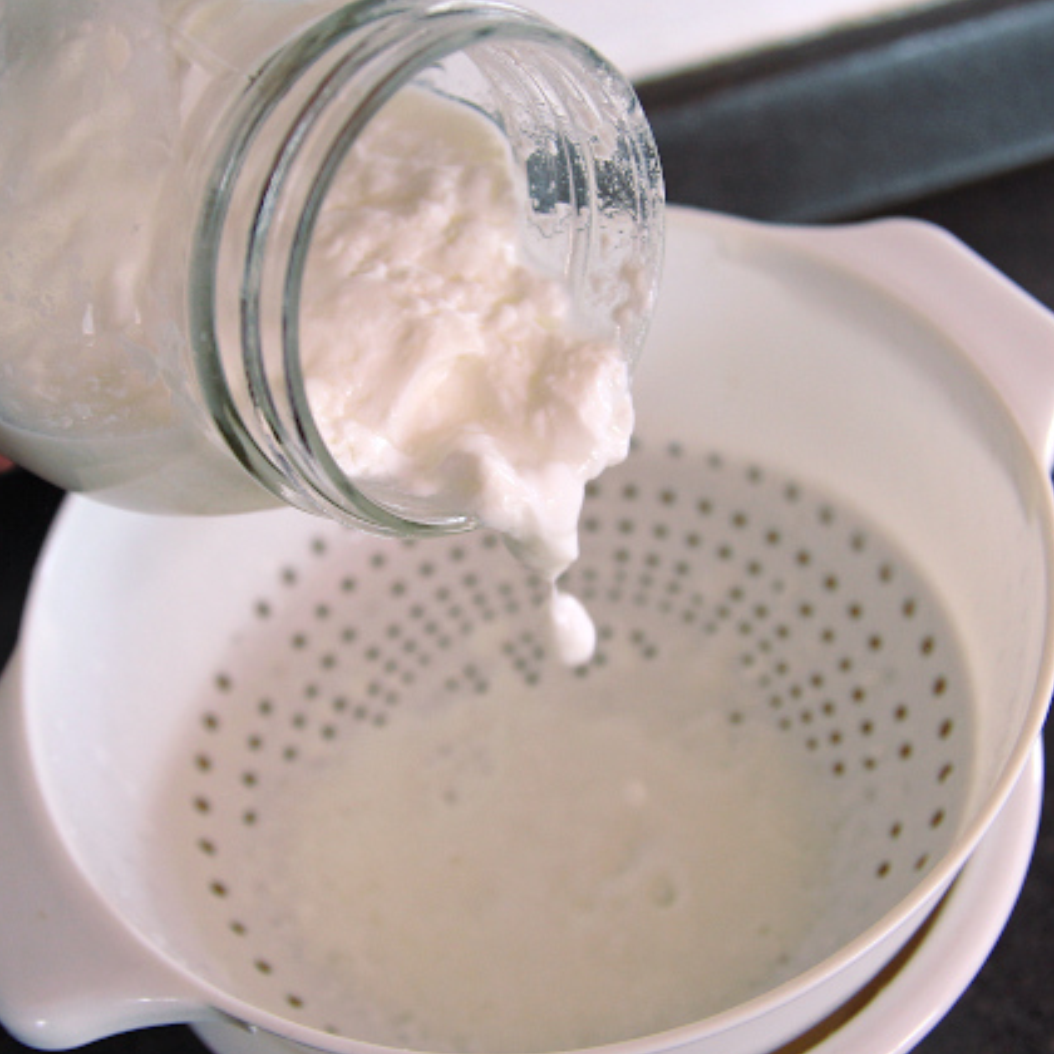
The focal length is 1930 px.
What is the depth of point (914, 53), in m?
0.551
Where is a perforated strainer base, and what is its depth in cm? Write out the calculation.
Pixel: (668, 678)
Opposite edges: (164, 874), (954, 663)
Span in the image = √((954 − 164)² + (874 − 663)²) = 818 px
Physical span ≈ 19.1 cm
Distance = focal length × physical span ÷ span in the image = 1930 × 19.1 ÷ 818 = 45.1 cm
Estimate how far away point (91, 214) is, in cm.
32.1
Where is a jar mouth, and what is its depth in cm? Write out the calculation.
Pixel: (304, 161)
Opposite edges: (209, 392), (585, 46)
Span in the image = √((585 − 209)² + (392 − 46)²) = 511 px
Physical span ≈ 8.4 cm
Distance = focal length × physical span ÷ span in the image = 1930 × 8.4 ÷ 511 = 31.7 cm
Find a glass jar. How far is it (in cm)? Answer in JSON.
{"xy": [184, 184], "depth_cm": 32.0}
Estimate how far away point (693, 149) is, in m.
0.548
